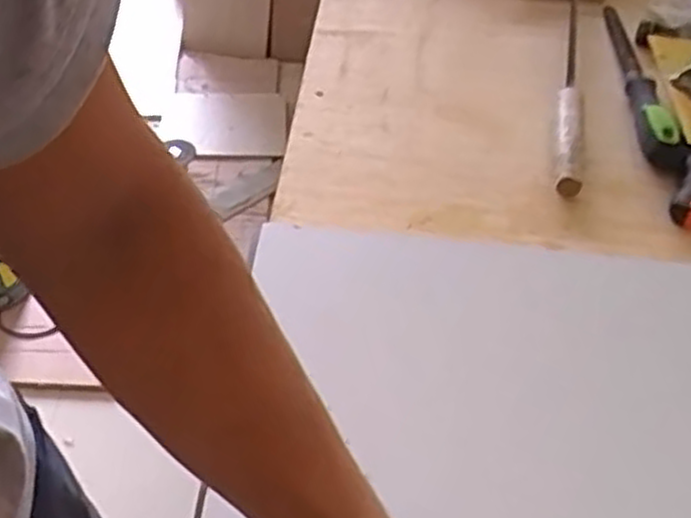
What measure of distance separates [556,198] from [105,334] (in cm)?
42.9

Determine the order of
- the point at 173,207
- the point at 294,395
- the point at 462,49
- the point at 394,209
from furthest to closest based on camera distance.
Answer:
the point at 462,49 > the point at 394,209 > the point at 294,395 > the point at 173,207

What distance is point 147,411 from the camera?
324 millimetres

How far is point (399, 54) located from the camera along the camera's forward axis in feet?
2.524

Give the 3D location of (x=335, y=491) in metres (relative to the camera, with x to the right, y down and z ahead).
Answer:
(-0.005, 0.098, 0.342)

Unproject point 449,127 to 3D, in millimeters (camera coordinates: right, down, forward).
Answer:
(87, -113, 698)

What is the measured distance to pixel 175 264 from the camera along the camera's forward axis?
300 mm

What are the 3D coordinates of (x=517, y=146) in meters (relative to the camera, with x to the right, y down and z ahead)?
(0.138, -0.093, 0.677)

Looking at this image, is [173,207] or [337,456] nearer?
[173,207]

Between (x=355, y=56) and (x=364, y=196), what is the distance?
185mm

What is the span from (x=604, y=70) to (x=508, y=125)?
0.423ft

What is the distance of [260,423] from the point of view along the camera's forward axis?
1.071 feet

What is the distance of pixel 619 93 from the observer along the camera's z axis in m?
0.742

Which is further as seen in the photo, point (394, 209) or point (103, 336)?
point (394, 209)

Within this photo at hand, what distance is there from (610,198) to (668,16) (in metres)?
0.259

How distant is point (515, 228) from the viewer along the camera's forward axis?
62.0 cm

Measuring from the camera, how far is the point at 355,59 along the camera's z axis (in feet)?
2.469

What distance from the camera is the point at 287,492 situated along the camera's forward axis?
0.333m

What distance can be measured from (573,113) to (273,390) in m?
0.450

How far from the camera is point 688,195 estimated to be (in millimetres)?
635

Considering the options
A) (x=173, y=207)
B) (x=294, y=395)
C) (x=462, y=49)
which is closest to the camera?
(x=173, y=207)

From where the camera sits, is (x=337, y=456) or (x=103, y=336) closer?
(x=103, y=336)

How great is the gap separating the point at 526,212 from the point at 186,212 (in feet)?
1.271
